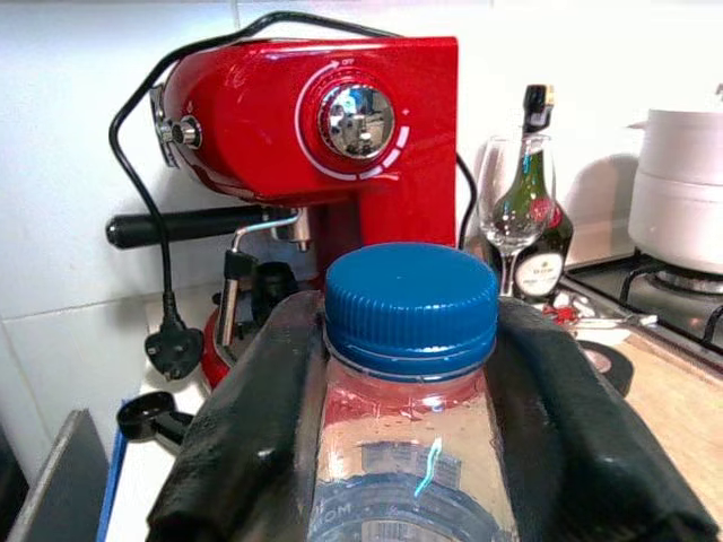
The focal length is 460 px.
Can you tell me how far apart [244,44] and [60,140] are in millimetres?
274

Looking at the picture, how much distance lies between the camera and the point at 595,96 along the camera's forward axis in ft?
1.968

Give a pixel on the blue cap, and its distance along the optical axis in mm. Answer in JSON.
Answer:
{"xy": [410, 303], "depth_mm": 70}

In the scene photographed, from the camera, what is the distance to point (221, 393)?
6.3cm

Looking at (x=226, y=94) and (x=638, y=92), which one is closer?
(x=226, y=94)

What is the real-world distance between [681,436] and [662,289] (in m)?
0.234

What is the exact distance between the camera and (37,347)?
50.4cm

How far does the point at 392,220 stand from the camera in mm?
345

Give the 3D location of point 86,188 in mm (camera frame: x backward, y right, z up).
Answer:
(-459, -283, 87)

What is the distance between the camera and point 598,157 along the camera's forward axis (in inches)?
24.94

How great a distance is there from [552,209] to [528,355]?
18.50 inches

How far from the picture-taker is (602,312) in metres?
0.499

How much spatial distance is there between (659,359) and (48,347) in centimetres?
63.3

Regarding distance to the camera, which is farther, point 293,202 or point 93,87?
point 93,87

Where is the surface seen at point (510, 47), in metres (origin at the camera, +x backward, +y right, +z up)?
(-0.542, 0.171, 0.269)

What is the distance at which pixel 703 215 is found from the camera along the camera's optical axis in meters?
0.477

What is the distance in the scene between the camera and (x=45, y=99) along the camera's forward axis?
0.423 meters

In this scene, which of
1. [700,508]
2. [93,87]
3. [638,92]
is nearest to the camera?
[700,508]
